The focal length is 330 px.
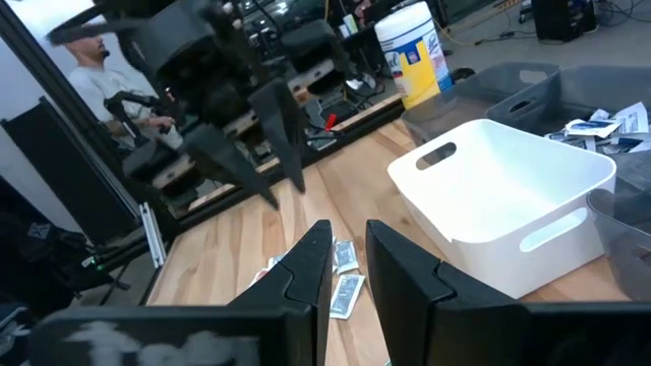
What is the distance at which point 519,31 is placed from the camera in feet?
11.816

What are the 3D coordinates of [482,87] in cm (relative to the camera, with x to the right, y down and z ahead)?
(26.9, -16.2, 56.2)

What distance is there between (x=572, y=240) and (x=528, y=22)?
436.2cm

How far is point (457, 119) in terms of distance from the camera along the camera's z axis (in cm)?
56.9

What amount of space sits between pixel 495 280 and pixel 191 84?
0.281 m

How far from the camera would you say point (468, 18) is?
466.1cm

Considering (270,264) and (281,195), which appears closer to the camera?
(270,264)

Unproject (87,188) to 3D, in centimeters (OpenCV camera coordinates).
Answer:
(-182.2, 4.2, 253.7)

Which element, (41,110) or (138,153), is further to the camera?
(41,110)

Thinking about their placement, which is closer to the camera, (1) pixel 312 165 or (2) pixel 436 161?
(2) pixel 436 161

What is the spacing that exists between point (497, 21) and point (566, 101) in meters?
4.499

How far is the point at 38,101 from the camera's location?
227.5 cm

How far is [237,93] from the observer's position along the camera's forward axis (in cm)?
24.8

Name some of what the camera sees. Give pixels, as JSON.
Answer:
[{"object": "person", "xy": [92, 51]}]

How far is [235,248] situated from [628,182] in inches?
21.51

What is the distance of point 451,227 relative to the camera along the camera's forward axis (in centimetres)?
38.8

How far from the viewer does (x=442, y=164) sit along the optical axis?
422 mm

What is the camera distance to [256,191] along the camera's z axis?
225mm
